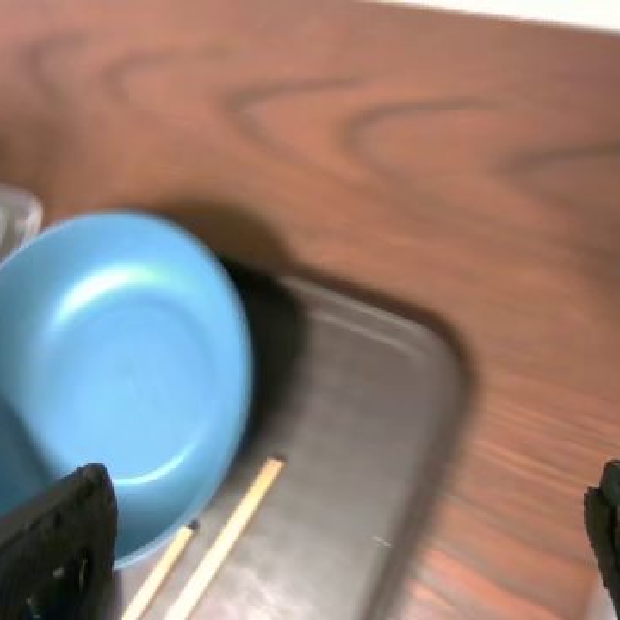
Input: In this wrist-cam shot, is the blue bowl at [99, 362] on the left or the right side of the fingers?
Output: I'm going with left.
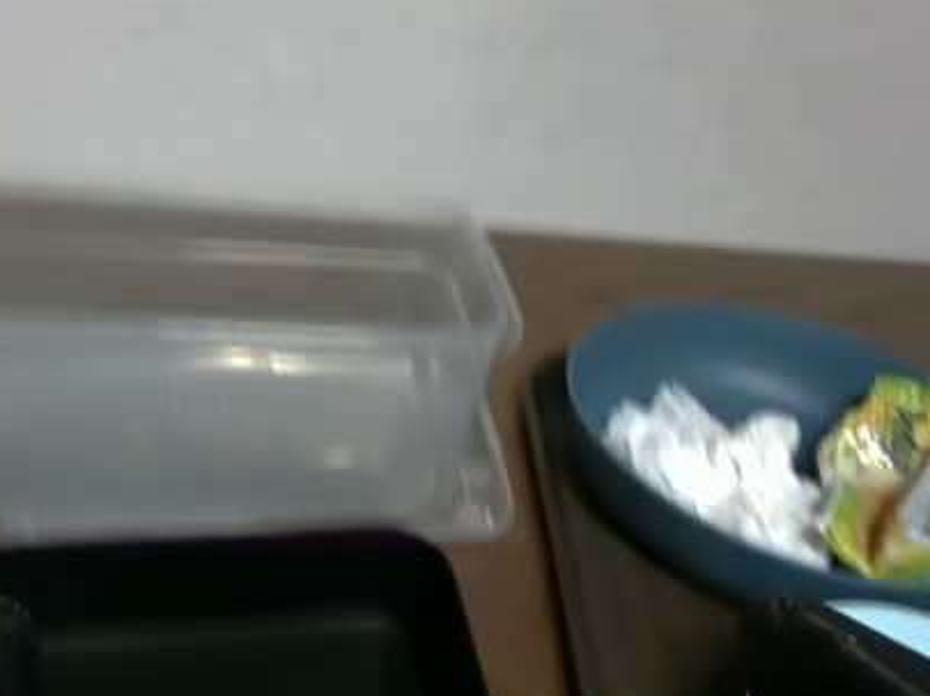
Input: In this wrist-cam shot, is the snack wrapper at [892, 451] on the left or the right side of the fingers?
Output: I'm going with right.
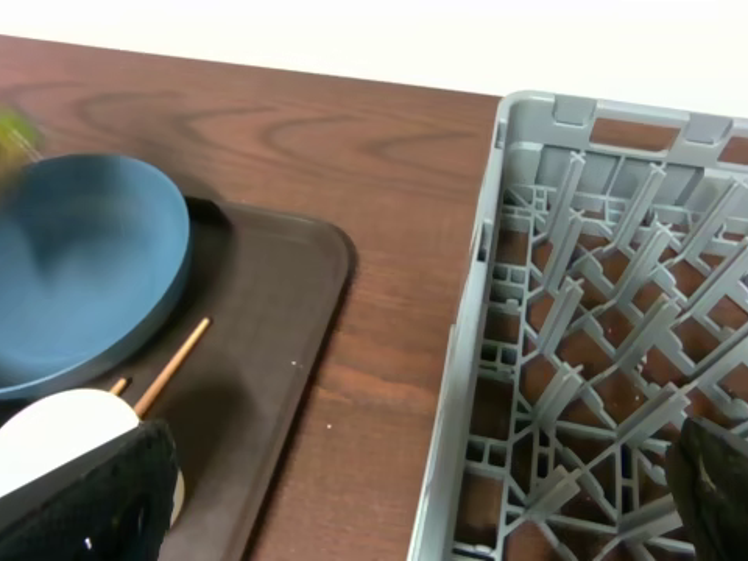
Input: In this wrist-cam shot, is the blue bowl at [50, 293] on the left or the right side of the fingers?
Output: I'm going with left.
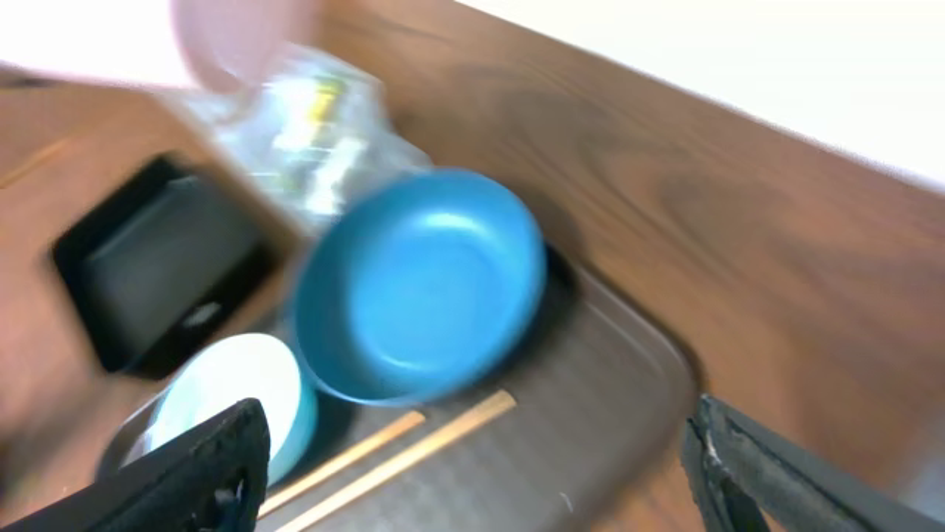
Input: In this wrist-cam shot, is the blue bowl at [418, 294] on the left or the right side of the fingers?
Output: I'm going with left.
